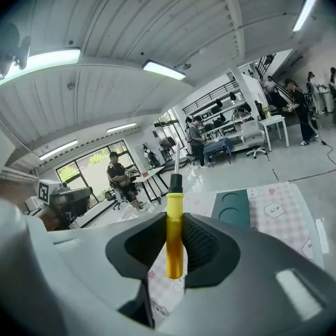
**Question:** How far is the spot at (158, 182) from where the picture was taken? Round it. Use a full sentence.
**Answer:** The range from the camera to the spot at (158, 182) is 12 feet.

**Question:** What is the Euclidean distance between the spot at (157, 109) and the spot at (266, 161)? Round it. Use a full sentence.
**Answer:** The spot at (157, 109) and the spot at (266, 161) sit about 14 feet from each other.

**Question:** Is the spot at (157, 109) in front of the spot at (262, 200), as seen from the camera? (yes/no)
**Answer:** no

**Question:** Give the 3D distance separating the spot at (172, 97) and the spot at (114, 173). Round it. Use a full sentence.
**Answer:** The Euclidean distance from the spot at (172, 97) to the spot at (114, 173) measures 11 feet.

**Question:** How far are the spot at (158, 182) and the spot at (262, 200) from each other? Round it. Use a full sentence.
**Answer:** The spot at (158, 182) and the spot at (262, 200) sit about 11 feet from each other.

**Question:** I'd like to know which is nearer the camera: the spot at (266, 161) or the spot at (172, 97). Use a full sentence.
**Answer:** The spot at (266, 161) and the spot at (172, 97) differ in depth, and the closer of them is the spot at (266, 161).

